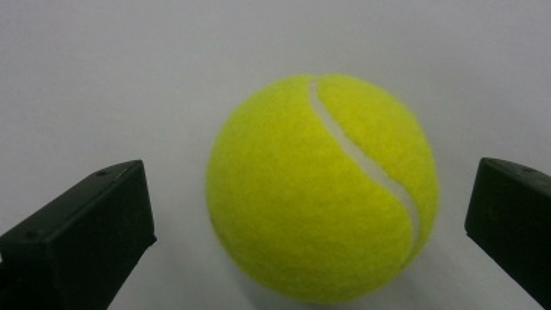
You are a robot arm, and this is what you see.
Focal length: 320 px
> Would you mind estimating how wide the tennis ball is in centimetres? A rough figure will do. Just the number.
6
